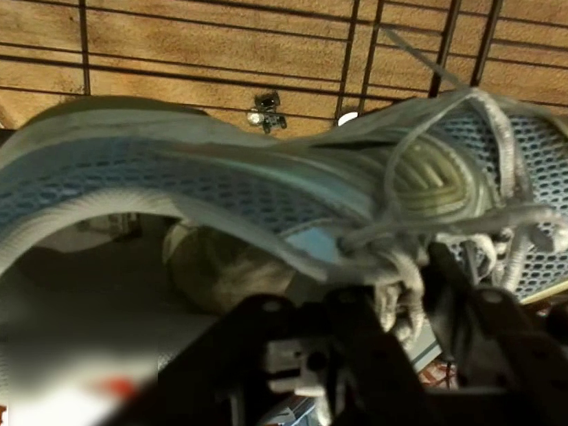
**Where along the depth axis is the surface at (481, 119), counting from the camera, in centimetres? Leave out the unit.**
17.6

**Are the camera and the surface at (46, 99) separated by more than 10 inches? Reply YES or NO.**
YES

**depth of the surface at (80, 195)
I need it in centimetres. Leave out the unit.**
14.0

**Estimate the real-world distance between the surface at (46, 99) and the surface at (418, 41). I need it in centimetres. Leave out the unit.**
37.9

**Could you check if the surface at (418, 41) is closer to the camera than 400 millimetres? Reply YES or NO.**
NO

